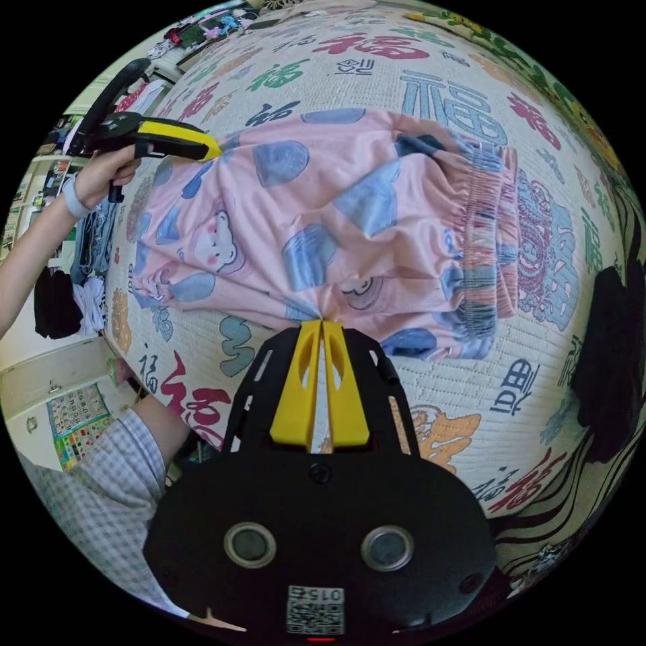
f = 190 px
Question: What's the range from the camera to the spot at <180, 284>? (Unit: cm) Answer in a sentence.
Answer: The camera is separated from the spot at <180, 284> by 17.1 cm.

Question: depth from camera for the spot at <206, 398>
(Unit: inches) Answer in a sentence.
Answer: Looking through the camera, the spot at <206, 398> is about 8.9 in away.

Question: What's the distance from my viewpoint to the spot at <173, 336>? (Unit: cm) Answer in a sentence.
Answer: Looking through the camera, the spot at <173, 336> is about 22.5 cm away.

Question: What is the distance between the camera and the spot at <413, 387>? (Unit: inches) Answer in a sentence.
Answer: The spot at <413, 387> has a depth from the camera of 6.0 in.

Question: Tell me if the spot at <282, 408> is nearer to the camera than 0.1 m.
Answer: yes

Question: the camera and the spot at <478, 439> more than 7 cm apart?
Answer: yes

